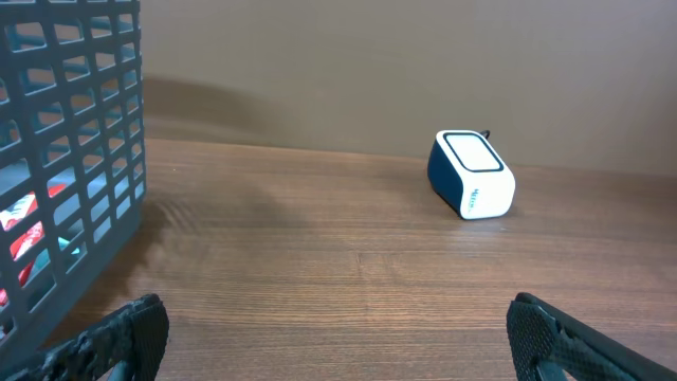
tool tip to the basket located at x=55, y=135, distance please
A rough figure will do. Spell it out. two hundred fourteen millimetres
